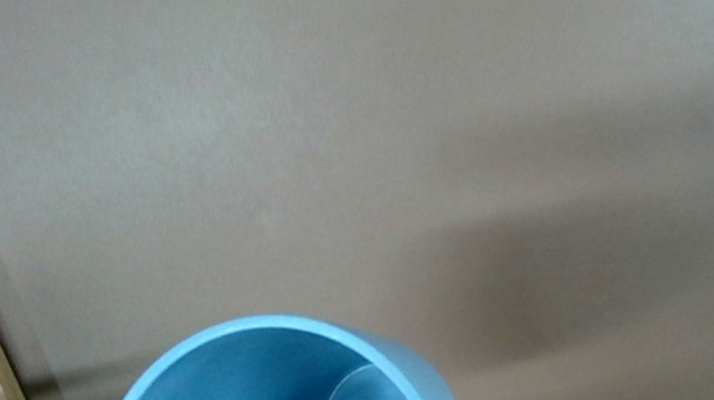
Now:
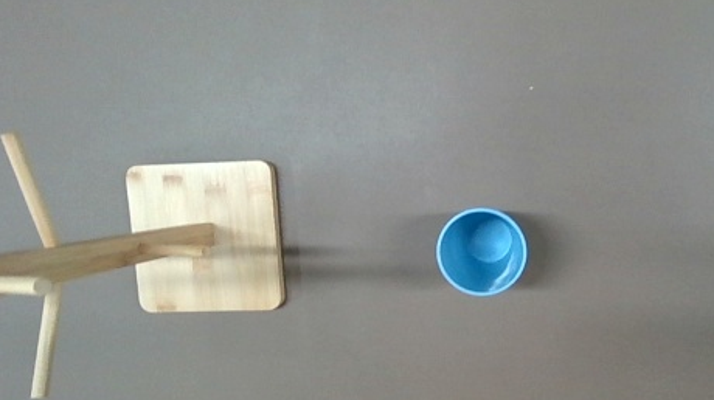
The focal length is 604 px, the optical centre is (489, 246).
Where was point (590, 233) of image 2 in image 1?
[570, 229]
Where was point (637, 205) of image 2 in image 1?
[638, 164]
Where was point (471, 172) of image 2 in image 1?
[336, 171]
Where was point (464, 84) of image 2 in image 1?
[282, 8]
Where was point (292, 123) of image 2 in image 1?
out of view
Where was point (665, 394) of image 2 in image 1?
out of view
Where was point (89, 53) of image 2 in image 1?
out of view
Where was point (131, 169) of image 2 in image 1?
out of view
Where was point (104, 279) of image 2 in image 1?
out of view
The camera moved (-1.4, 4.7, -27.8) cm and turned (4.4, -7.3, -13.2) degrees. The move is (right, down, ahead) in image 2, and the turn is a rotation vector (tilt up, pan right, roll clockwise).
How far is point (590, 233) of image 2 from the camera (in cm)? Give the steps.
Match in image 1: (570, 229)
Lens distortion: small
Without the rotation = (570, 229) rotated by (-4.4, 7.3, 13.2) degrees = (646, 304)
Disparity in y = 304 - 233 = 71 px
Pixels from centre = 304 - 246 = 58 px
Depth = (focal length · move down - pixels from centre · move ahead) / disparity = (604 · 4.7 - 58 · (-27.8)) / 71 = (2838.8 - (-1612.4)) / 71 = 4451.2 / 71 = 62.7 cm
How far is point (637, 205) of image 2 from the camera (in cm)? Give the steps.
Match in image 1: (638, 164)
Lens distortion: small
Without the rotation = (638, 164) rotated by (-4.4, 7.3, 13.2) degrees = (731, 254)
Disparity in x = 731 - 637 = 94 px
Pixels from centre = 731 - 489 = 242 px
Depth = (focal length · move right - pixels from centre · move ahead) / disparity = (604 · (-1.4) - 242 · (-27.8)) / 94 = (-845.6 - (-6727.6)) / 94 = 5882 / 94 = 62.6 cm
